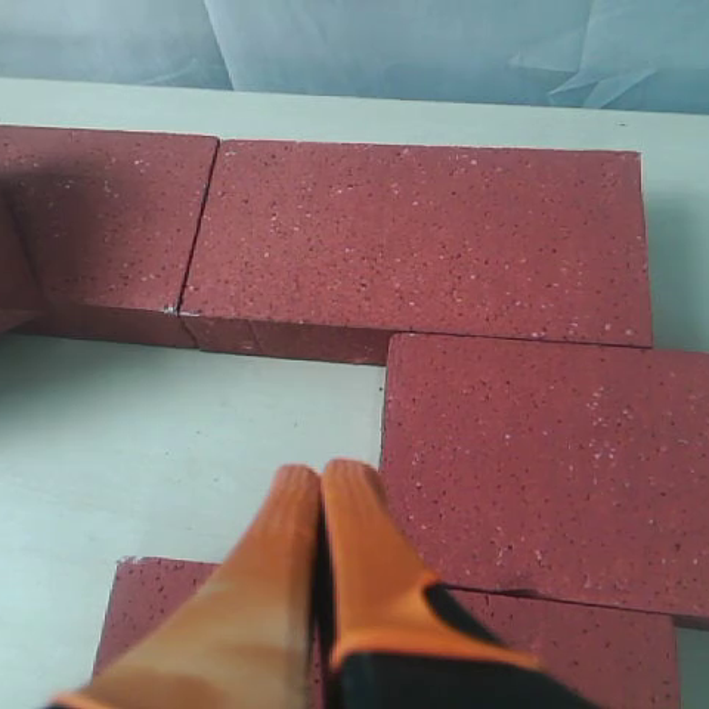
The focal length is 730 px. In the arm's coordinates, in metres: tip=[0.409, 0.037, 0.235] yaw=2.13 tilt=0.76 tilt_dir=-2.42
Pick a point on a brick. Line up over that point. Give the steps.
Brick: pixel (600, 476)
Going straight down, the gripper lands at: (389, 586)
Offset right in the picture ≈ 0.092 m
Offset up in the picture ≈ 0.046 m
Picture right, in the arm's axes = (cos(yaw), sin(yaw)) = (cos(2.13), sin(2.13)) = (-0.531, 0.848)
Picture up, in the arm's axes = (-sin(yaw), cos(yaw)) = (-0.848, -0.531)
Move = offset right · picture right + offset up · picture up = 0.092 · (-0.531, 0.848) + 0.046 · (-0.848, -0.531) = (-0.088, 0.054) m
New position = tip + move = (0.409, 0.037) + (-0.088, 0.054) = (0.321, 0.091) m
Length of the move = √((-0.088)² + 0.054²) = 0.103 m
Lined up before moving (within 0.02 m)? 0.103 ≥ 0.02, so no
